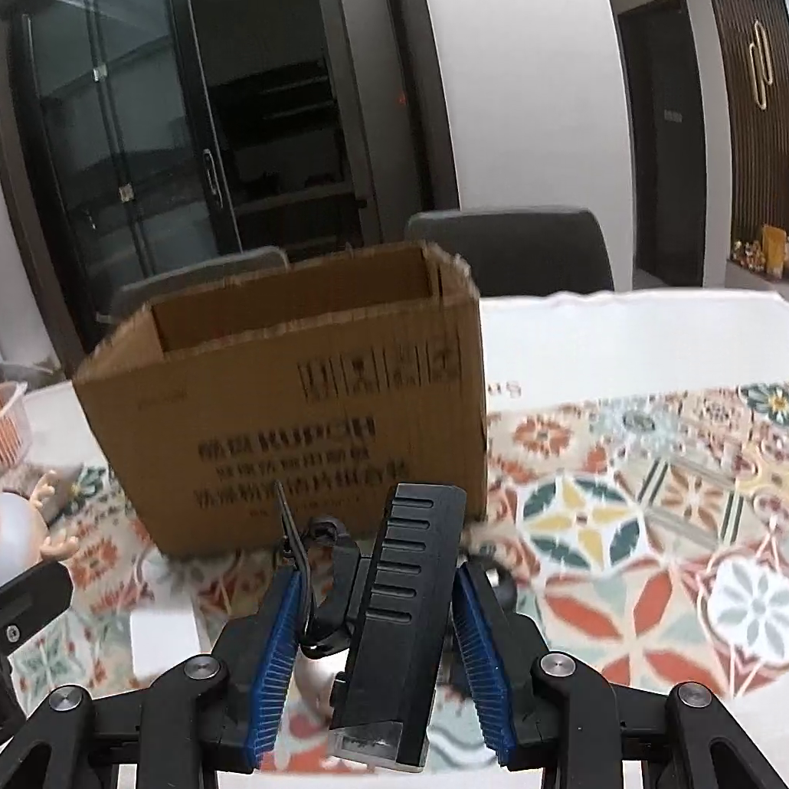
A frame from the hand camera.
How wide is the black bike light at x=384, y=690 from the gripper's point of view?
19 millimetres

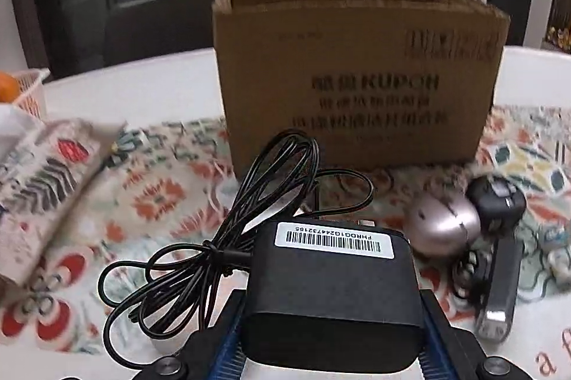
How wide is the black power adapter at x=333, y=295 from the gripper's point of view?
49 millimetres

